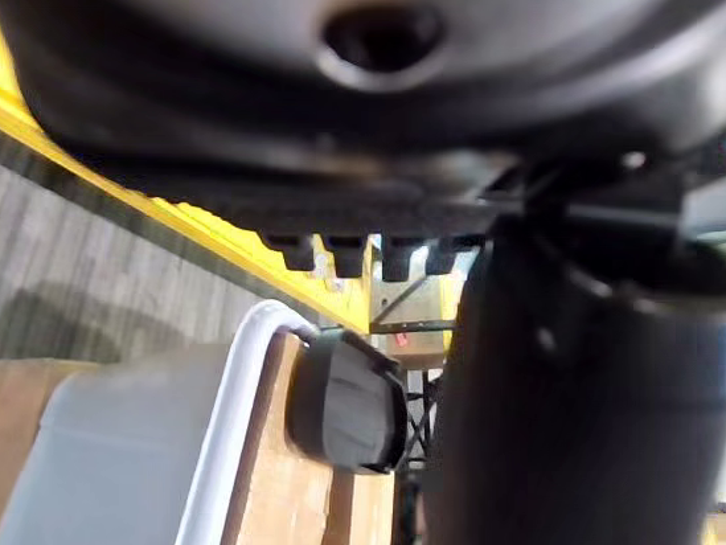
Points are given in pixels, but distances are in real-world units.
Prompt: what is distance between the spot at (152, 46) and the spot at (643, 328)
Tell me briefly.
Response: They're about 60 millimeters apart.

Prompt: So how far away from us is the spot at (351, 254) in this picture? Tell me briefly.
Response: Depth: 111 millimeters.

Prompt: Of the spot at (643, 328) and the spot at (407, 226), which sits deeper in the scene? Tell me briefly.
Response: My answer is the spot at (407, 226).

Prompt: Roughly how far is the spot at (407, 226) from the spot at (545, 172) in the actual scene? Tell me briefly.
Response: Somewhere around 24 millimeters.

Prompt: Which object, the spot at (304, 409) or the spot at (152, 46), has more distance to the camera? Tell me briefly.
Response: That would be the spot at (304, 409).

Prompt: How far apart, point to point, are the spot at (52, 123) and the spot at (304, 409)? Tell me briefly.
Response: It's about 383 millimeters.

Prompt: How far away does the spot at (52, 123) sit from the point where this was shot? Tell me briefly.
Response: Close to 48 millimeters.

